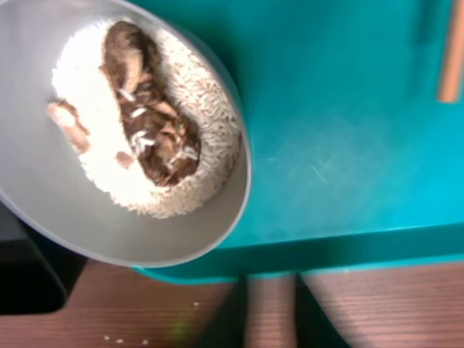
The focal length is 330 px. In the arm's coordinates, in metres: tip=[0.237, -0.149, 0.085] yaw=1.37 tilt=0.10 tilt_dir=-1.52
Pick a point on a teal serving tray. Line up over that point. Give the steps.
Teal serving tray: pixel (403, 179)
Where the gripper would land: (287, 153)
Error right in the picture ≈ 0.062 m
Error up in the picture ≈ -0.012 m
Picture right, in the arm's axes = (cos(yaw), sin(yaw)) = (cos(1.37), sin(1.37)) = (0.199, 0.980)
Picture up, in the arm's axes = (-sin(yaw), cos(yaw)) = (-0.980, 0.199)
Move = error right · picture right + error up · picture up = 0.062 · (0.199, 0.980) + (-0.012) · (-0.980, 0.199) = (0.024, 0.058) m
New position = tip + move = (0.237, -0.149) + (0.024, 0.058) = (0.261, -0.091) m
Length of the move = √(0.024² + 0.058²) = 0.063 m
Lined up before moving (within 0.02 m)? 0.063 ≥ 0.02, so no
